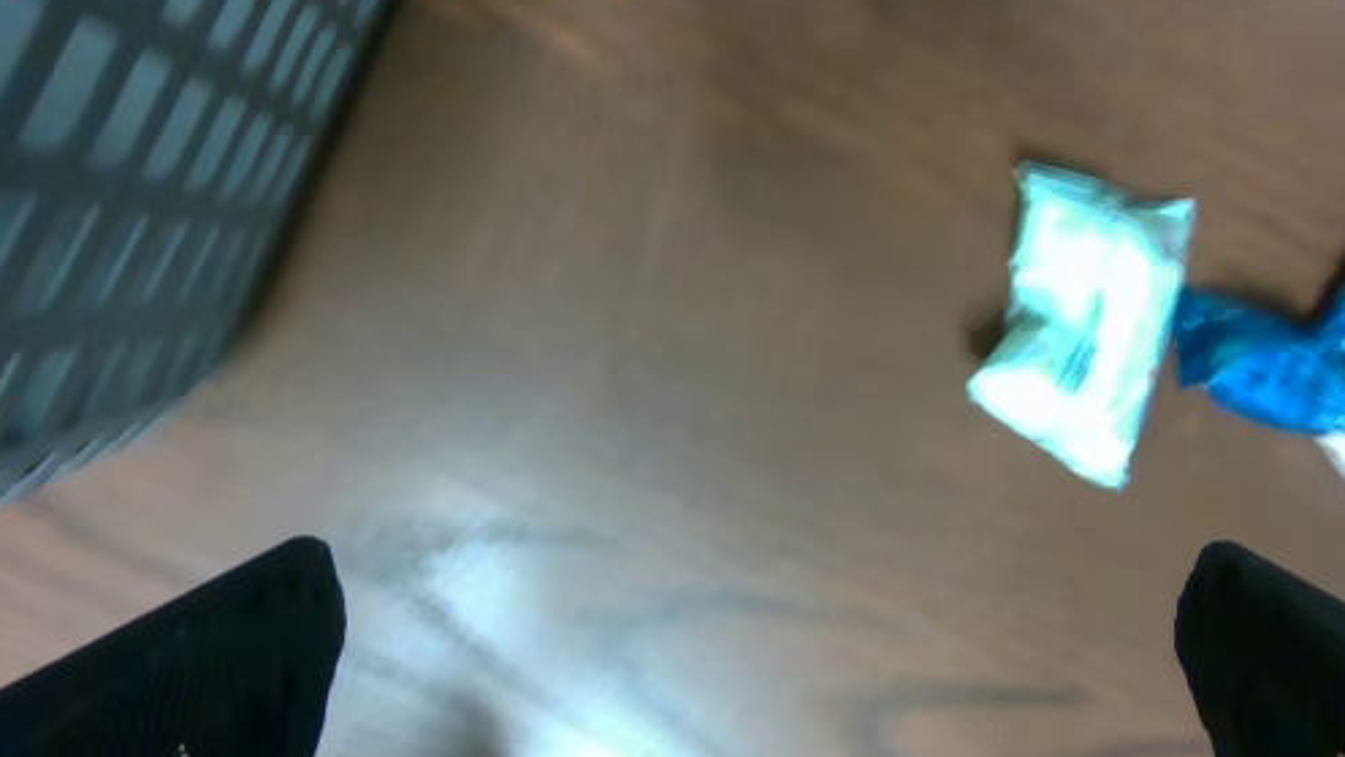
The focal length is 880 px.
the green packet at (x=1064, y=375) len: 119 mm
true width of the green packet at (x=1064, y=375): 61 mm
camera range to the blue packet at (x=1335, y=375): 356 mm
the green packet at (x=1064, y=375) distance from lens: 351 mm
